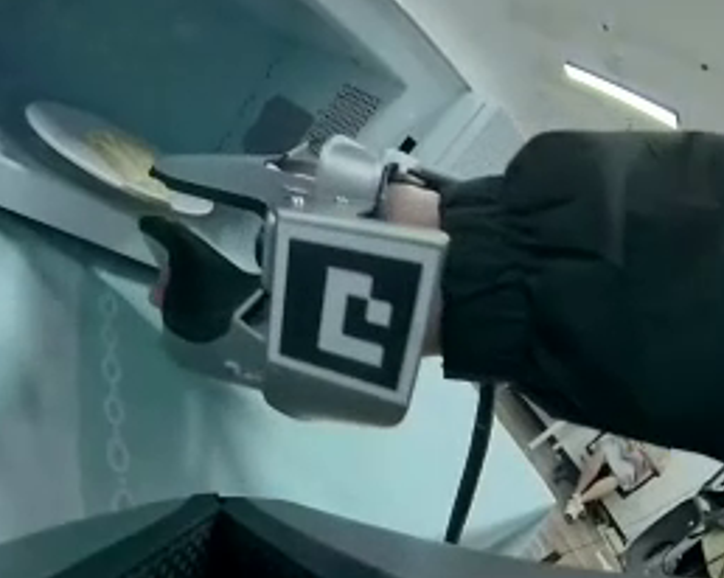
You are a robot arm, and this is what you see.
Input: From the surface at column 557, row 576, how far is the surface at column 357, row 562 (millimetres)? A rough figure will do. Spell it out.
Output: Thirty-seven millimetres.
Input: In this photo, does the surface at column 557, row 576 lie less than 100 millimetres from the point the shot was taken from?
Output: Yes.
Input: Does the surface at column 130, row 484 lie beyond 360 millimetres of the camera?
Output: No.
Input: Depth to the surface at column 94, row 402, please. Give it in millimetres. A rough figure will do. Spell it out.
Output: One hundred sixty-eight millimetres.
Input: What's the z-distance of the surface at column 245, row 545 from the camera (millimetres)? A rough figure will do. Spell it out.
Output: Eighty-seven millimetres.
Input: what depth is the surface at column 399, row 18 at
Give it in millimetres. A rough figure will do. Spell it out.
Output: Two hundred forty-five millimetres.
